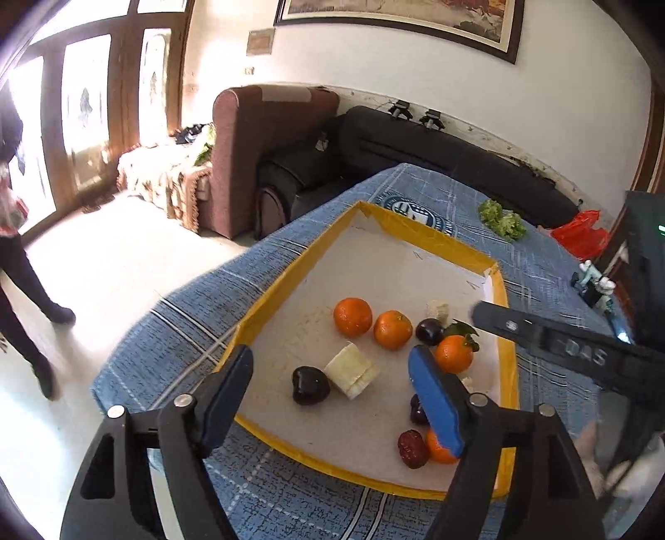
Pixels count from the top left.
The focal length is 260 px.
### How much jaw opening does the orange at column 393, row 329 require, in cm? Answer in JSON.
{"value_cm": 3.4}

### What's the distance to the yellow-rimmed white tray from the camera position, in cm? Answer in JSON.
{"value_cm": 32.7}

### Which is closer to the camera if you compare the red date and the orange at column 393, row 329? Answer in JSON.
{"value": "red date"}

